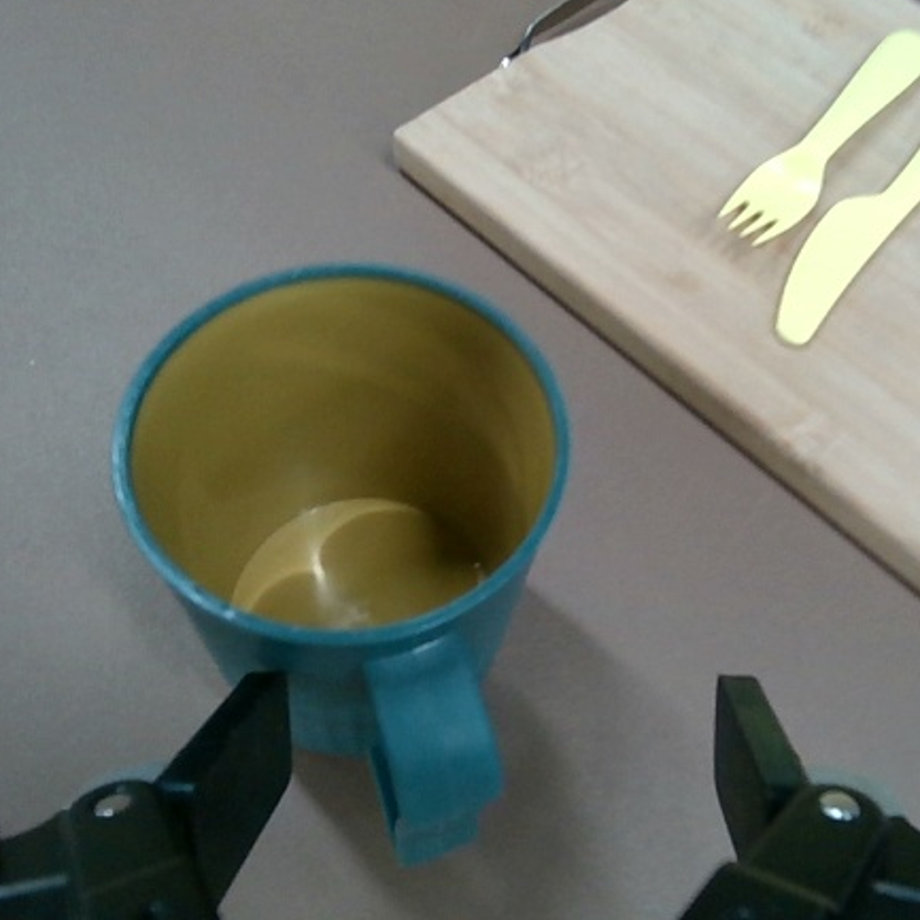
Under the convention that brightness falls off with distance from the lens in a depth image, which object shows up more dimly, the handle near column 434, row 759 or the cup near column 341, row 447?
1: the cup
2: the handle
1: the cup
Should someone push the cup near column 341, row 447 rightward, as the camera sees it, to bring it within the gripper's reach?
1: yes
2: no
1: yes
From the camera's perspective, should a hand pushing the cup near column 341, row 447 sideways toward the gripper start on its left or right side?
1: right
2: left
2: left
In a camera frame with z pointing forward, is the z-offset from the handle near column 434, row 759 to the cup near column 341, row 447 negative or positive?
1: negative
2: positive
2: positive
